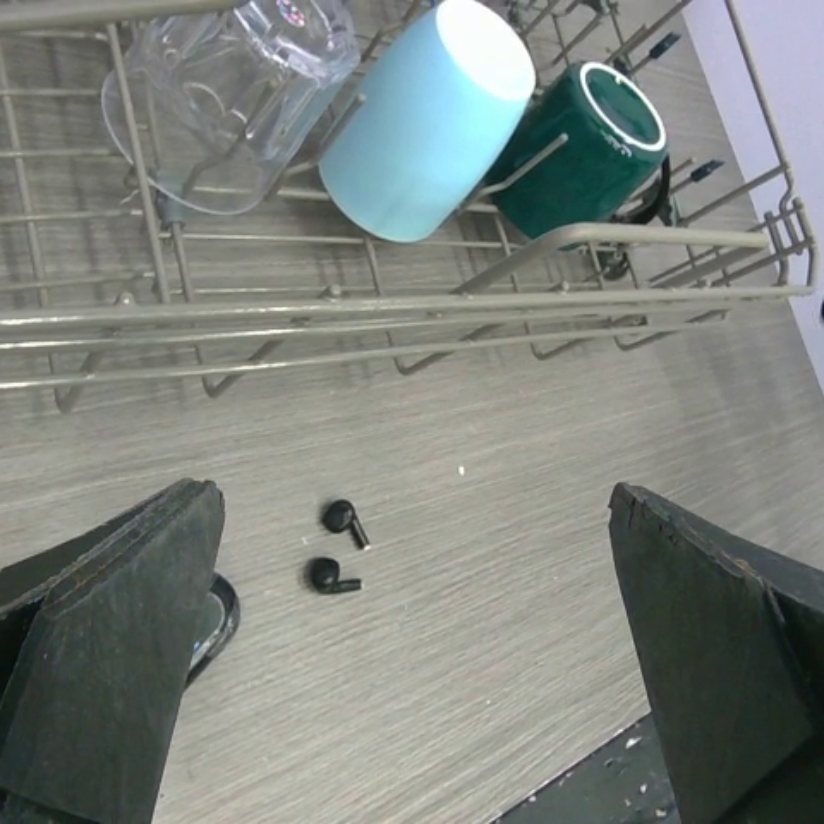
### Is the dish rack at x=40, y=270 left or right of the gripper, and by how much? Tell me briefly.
157 mm to the left, more or less.

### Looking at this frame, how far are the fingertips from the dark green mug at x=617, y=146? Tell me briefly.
Close to 309 mm.

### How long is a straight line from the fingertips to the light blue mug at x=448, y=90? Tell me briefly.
I'd put it at 221 mm.

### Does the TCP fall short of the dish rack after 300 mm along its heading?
No

